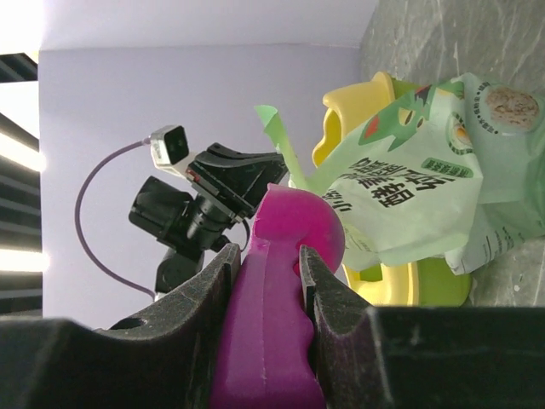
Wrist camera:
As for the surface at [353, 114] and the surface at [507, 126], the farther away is the surface at [353, 114].
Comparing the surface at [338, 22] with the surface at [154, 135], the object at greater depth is the surface at [338, 22].
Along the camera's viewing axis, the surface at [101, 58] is 101 cm out.
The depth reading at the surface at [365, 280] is 64 cm.
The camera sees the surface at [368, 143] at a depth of 37 cm.
